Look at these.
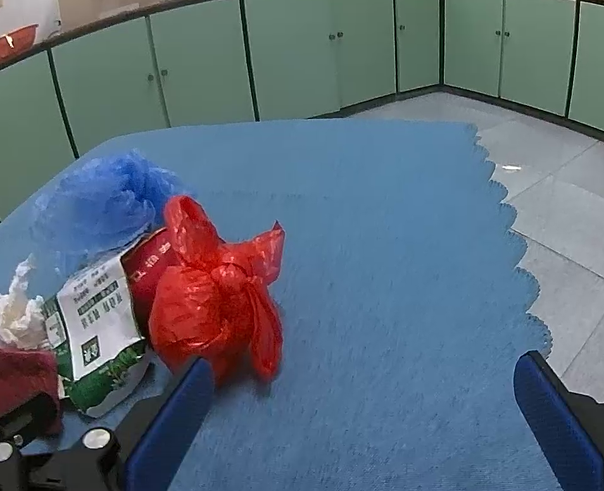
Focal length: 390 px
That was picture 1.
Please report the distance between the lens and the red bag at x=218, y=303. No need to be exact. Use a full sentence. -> From where the picture was taken, the red bag at x=218, y=303 is about 15 centimeters away.
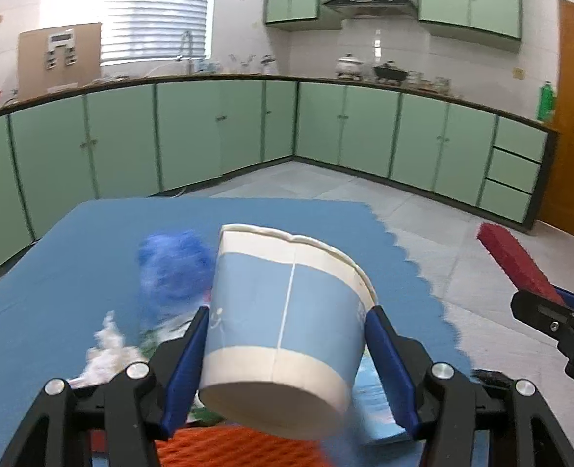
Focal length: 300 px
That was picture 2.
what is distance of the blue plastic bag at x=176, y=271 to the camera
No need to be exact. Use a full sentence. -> The scene depth at the blue plastic bag at x=176, y=271 is 20 centimeters.
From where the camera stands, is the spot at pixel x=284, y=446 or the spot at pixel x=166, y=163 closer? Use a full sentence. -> Of the spot at pixel x=284, y=446 and the spot at pixel x=166, y=163, the lower depth value goes to the spot at pixel x=284, y=446.
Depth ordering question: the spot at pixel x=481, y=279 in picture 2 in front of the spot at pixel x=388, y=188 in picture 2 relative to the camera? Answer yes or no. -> Yes.
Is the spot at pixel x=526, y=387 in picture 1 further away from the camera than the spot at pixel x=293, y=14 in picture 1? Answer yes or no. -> No.
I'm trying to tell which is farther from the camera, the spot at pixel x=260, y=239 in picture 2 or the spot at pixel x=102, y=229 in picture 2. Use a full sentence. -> Of the two, the spot at pixel x=260, y=239 in picture 2 and the spot at pixel x=102, y=229 in picture 2, the farther is the spot at pixel x=102, y=229 in picture 2.
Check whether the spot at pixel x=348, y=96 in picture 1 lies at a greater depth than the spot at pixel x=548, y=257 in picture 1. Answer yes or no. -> Yes.
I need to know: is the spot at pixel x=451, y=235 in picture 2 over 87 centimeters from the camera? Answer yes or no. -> Yes.
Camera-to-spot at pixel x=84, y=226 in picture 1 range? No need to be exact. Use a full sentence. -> The spot at pixel x=84, y=226 in picture 1 is at a depth of 20 centimeters.
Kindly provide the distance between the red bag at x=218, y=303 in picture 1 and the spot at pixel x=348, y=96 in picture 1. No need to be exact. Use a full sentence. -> The Euclidean distance from the red bag at x=218, y=303 in picture 1 to the spot at pixel x=348, y=96 in picture 1 measures 201 centimeters.
